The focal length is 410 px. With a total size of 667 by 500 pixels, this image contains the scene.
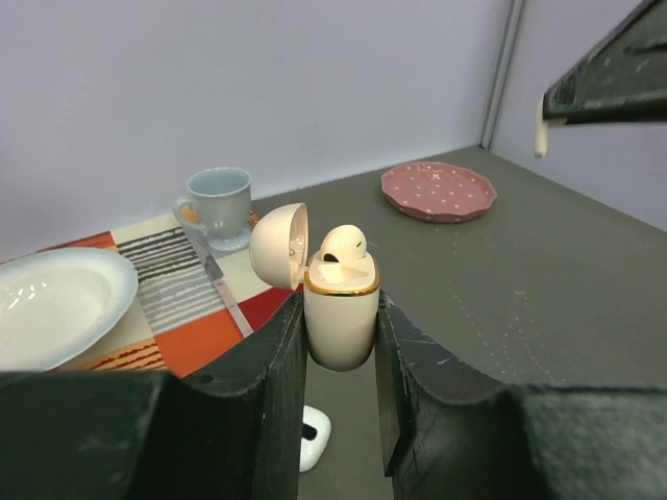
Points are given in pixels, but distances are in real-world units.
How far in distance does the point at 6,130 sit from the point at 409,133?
66.5 cm

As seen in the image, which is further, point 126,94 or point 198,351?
point 126,94

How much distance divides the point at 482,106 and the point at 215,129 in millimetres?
602

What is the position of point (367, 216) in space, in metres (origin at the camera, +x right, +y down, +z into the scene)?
(0.047, -0.056, 0.666)

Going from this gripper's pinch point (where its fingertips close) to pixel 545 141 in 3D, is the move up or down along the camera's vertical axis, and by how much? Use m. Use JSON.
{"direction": "up", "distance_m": 0.071}

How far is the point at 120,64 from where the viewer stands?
0.53m

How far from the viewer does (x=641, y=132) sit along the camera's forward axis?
0.68 m

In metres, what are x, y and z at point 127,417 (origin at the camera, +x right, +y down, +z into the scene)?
(-0.017, 0.014, 0.033)

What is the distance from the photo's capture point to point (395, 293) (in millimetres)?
514

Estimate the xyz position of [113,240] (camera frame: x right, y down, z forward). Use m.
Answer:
(-0.319, -0.015, 0.571)

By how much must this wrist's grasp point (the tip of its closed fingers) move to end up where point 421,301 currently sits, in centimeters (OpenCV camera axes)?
(10.1, 4.4, 35.3)

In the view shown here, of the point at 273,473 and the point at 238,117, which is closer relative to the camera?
the point at 273,473

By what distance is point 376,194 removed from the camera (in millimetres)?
729

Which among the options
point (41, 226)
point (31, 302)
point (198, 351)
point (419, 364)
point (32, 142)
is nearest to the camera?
point (419, 364)

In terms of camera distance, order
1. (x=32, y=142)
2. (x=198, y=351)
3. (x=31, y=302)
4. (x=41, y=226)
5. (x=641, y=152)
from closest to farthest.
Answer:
(x=198, y=351) → (x=31, y=302) → (x=32, y=142) → (x=41, y=226) → (x=641, y=152)

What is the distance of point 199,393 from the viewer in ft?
0.14

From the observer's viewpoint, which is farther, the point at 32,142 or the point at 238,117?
the point at 238,117

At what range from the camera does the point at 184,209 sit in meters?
0.54

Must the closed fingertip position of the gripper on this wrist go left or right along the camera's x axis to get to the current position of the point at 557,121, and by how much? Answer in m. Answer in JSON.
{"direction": "right", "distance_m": 0.099}

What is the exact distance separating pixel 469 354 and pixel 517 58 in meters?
0.69

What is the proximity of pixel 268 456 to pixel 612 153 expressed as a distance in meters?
0.86

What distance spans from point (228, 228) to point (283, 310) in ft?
1.51

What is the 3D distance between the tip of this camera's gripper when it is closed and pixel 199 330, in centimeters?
34.7

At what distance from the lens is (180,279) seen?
521 millimetres

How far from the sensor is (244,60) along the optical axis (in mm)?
609

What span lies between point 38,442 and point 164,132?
2.122 feet

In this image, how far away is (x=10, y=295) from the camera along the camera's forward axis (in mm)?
460
